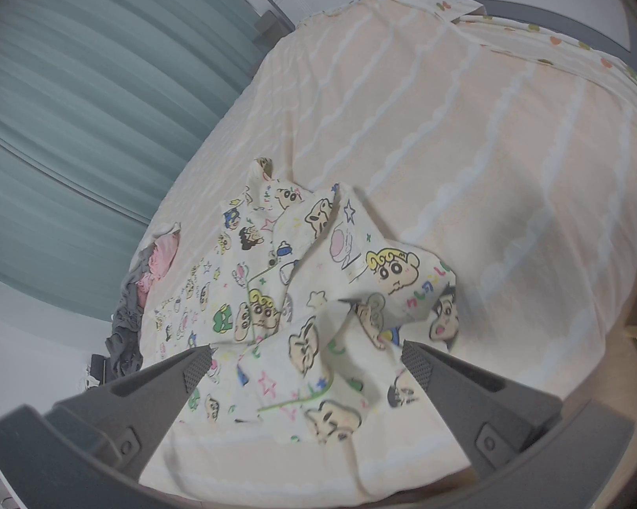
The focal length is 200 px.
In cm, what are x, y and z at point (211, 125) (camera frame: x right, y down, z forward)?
(-73.6, -90.0, 114.2)

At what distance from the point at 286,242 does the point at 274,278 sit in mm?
44

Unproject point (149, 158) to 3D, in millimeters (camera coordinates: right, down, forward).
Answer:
(-1170, -665, 1045)

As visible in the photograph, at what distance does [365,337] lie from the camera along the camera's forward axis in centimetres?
15.1

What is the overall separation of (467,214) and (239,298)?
0.298m

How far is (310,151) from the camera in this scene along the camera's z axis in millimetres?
303

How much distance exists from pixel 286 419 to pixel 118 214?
1865 mm

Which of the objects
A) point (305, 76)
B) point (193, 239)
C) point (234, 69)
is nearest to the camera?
point (305, 76)

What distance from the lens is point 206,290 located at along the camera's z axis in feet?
1.123

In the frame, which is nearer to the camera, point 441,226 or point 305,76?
point 441,226

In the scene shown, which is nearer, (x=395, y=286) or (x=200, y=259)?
(x=395, y=286)

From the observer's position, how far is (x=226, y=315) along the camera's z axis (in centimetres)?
29.1

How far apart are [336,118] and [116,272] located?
88.62 inches

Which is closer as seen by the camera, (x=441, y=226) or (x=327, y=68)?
(x=441, y=226)

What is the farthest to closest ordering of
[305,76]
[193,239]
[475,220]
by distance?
[193,239] > [305,76] > [475,220]

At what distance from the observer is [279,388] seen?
0.541ft

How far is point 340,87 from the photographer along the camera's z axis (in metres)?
0.282

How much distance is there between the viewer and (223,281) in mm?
322

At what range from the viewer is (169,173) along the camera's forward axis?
118.8 centimetres

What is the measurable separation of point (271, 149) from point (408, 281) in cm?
34.9

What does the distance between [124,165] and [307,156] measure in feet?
5.101

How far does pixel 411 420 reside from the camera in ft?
0.411

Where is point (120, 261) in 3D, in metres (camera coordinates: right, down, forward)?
(-1.795, 0.085, 1.351)
